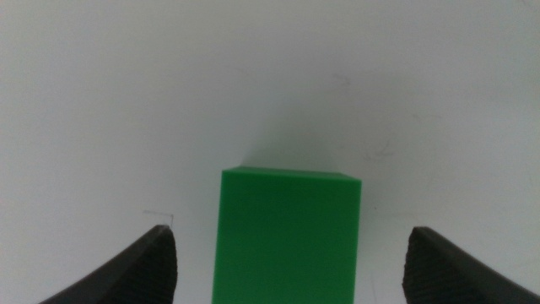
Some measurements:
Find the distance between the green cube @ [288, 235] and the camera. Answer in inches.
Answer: 5.2 inches
